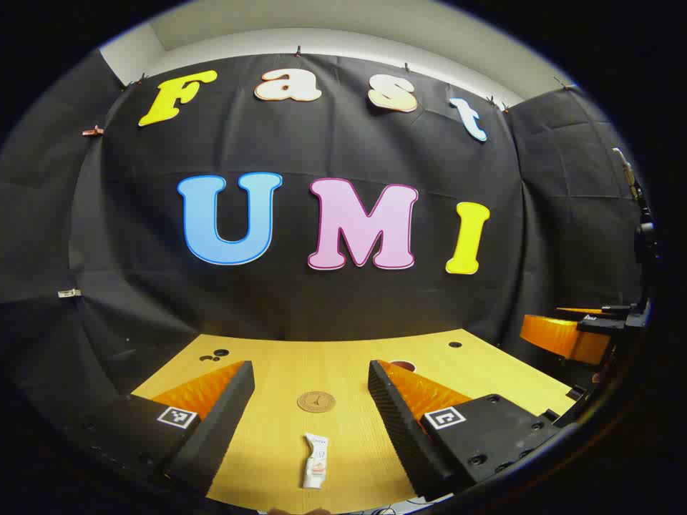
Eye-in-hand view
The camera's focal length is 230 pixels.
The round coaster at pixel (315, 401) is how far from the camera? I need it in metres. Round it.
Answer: Roughly 0.42 metres
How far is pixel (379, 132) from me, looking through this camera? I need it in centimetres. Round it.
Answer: Roughly 67 centimetres
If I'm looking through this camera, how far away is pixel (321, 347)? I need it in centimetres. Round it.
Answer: Roughly 71 centimetres
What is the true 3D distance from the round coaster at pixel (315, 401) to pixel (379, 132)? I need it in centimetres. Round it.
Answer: Roughly 90 centimetres
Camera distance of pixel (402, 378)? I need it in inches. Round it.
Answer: Roughly 5 inches
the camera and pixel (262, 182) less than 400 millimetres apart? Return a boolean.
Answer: False
